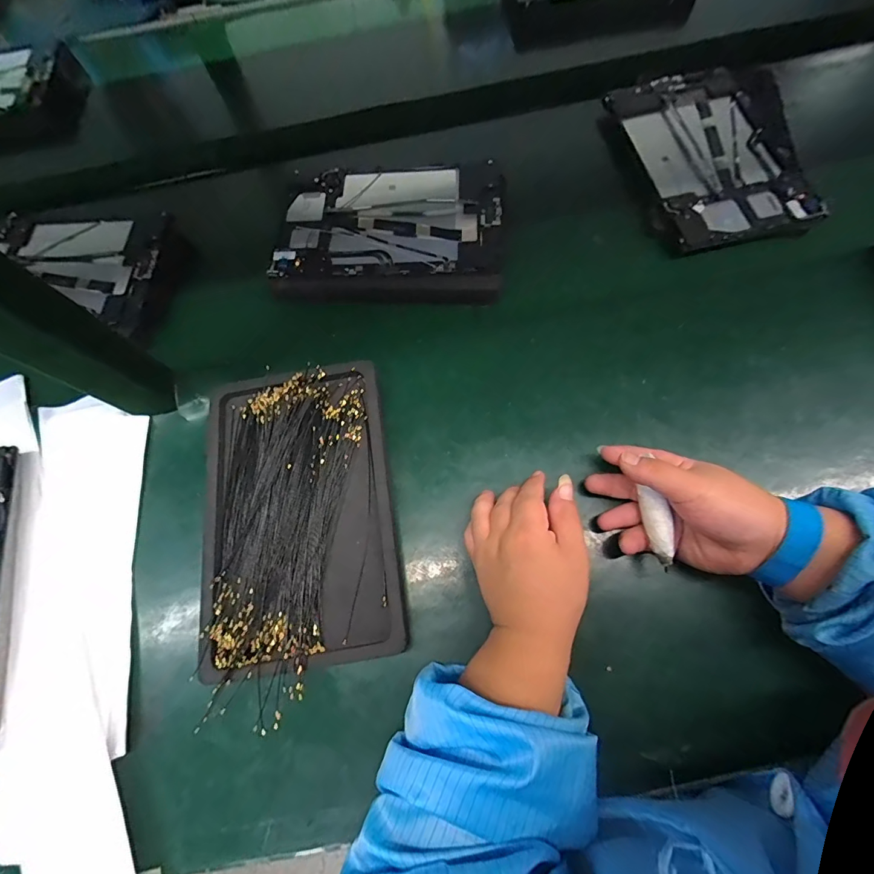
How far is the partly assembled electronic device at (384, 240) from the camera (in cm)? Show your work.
Edge pixels: (273, 249), (504, 249)
Real size ≈ 25.2 cm
Size in pixels = 504 − 273 = 231 px
Focal length ≈ 400 px
Depth = focal length × real size ÷ size in pixels = 400 × 25.2 ÷ 231 = 43.6 cm
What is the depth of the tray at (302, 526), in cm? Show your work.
Edge pixels: (276, 375), (276, 728)
Real size ≈ 29.6 cm
Size in pixels = 728 − 375 = 353 px
Depth = focal length × real size ÷ size in pixels = 400 × 29.6 ÷ 353 = 33.5 cm
